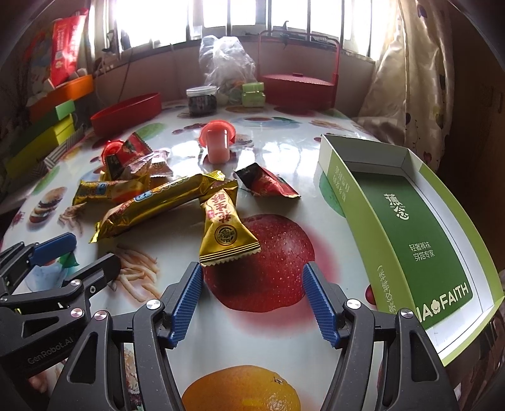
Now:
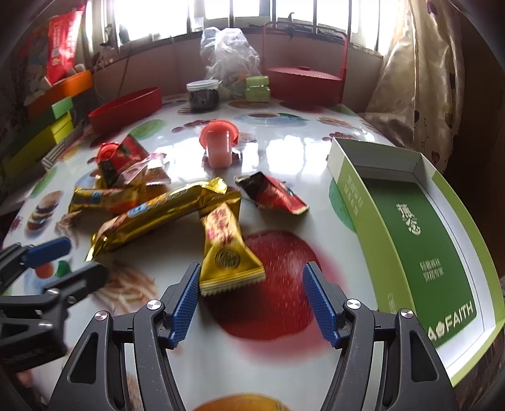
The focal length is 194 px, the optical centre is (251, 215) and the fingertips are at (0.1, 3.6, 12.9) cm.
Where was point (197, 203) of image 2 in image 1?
[197, 191]
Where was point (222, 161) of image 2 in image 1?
[221, 157]
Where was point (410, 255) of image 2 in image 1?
[400, 238]
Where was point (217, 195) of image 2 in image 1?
[216, 183]
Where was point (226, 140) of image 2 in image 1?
[224, 138]
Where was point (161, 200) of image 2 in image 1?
[164, 187]
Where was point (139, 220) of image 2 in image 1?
[144, 206]
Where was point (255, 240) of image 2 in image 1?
[251, 223]
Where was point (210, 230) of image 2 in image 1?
[210, 211]
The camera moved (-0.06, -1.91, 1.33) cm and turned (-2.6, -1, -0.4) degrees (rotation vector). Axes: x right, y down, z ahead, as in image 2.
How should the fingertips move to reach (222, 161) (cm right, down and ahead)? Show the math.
Same point in image 1: (221, 157)
Lens distortion: small
Without the rotation = (221, 157) rotated by (2.6, 1, 0.4) degrees = (224, 147)
Disparity in y = 147 - 161 = -14 px
Pixels from centre = 147 - 215 = -68 px
Depth = (focal length * move down - pixels from centre * move ahead) / disparity = (194 * (-1.91) - (-68) * 1.33) / (-14) = (-370.54 - (-90.44)) / (-14) = -280.1 / (-14) = 20.0 cm
Right of the camera = (x - centre x) * depth / focal length = (222 - 251) * 20.0 / 194 = -3.0 cm
Down from the camera = (y - centre y) * depth / focal length = (161 - 215) * 20.0 / 194 = -5.6 cm
Offset = (right, down, depth) - fingertips = (-3.0, -5.6, 20.0) - (0.1, 3.6, 12.9) = (-3.1, -9.2, 7.1) cm
Would closing now pinch that exact spot? no
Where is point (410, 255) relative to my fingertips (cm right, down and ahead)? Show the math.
Same point in image 1: (400, 238)
Lens distortion: too large to triangulate
Depth ≈ 12.1 cm
Right of the camera ≈ 13.5 cm
Down from the camera ≈ 3.4 cm
Offset = (right, down, depth) - fingertips = (13.5, 3.4, 12.1) - (0.1, 3.6, 12.9) = (13.4, -0.2, -0.8) cm
Would closing now pinch that exact spot? no
